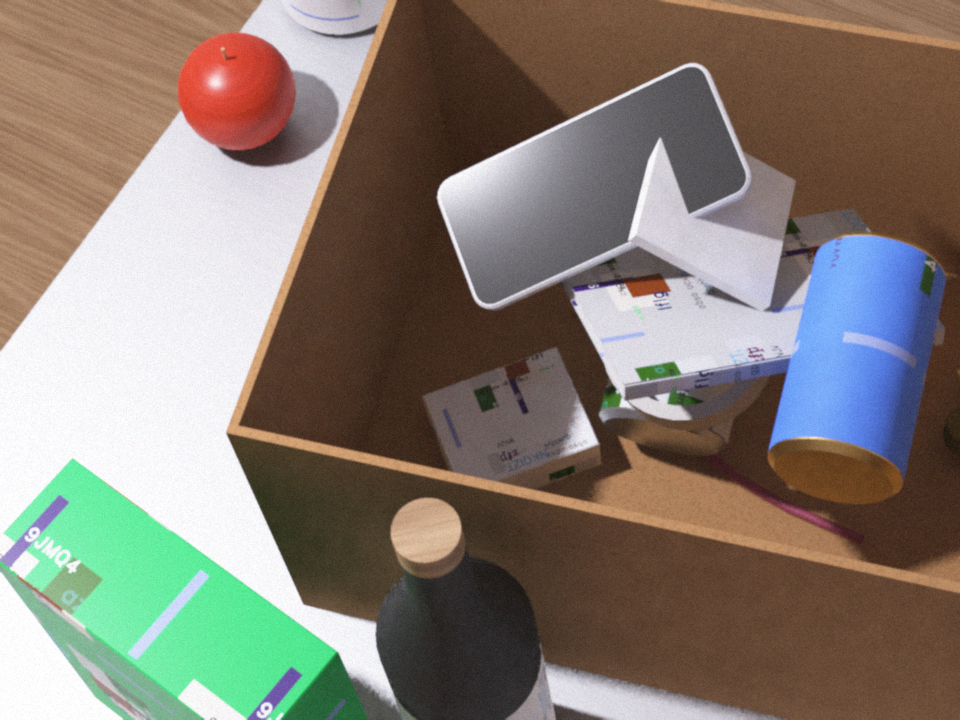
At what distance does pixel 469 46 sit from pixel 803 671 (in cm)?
39.7

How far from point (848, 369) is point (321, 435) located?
0.30 m

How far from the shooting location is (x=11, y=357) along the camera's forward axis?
1.31 metres

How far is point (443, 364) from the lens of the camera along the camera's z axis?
127.8 centimetres

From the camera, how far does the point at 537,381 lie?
1234mm

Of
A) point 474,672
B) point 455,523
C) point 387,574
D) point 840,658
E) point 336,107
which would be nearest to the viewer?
point 455,523

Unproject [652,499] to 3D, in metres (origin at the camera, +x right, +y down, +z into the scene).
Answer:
(0.099, 0.080, 1.222)

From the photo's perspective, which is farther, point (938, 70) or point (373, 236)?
point (373, 236)

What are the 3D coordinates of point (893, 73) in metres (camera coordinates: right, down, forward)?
(0.218, -0.151, 1.120)

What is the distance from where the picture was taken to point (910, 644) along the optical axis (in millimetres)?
1015

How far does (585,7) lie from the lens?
114.5cm

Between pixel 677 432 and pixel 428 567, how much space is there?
31.4cm

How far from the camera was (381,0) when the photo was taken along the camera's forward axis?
54.59 inches

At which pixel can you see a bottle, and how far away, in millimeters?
(457, 628), 950 millimeters

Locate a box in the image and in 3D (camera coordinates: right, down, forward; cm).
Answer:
(515, 424), at (2.0, 3.7, 122.2)

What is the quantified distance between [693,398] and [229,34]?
395 mm

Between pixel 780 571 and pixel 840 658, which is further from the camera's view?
pixel 840 658

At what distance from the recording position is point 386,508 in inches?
41.35

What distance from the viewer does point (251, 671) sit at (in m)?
0.98
